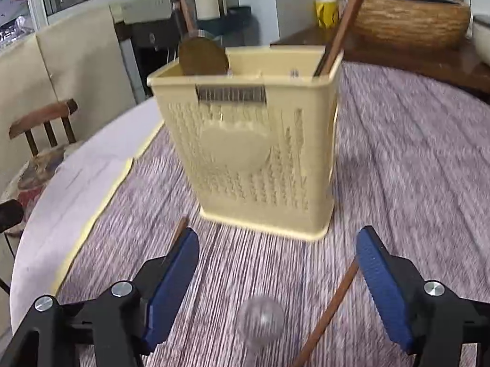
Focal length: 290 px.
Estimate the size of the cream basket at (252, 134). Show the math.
True size ≈ 16.8 cm
Opposite edges: (236, 225), (245, 48)
Apparent size = sqrt((245 - 236)^2 + (225 - 48)^2) = 177 px
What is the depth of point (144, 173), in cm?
36.7
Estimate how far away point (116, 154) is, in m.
0.410
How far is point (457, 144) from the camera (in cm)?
34.9
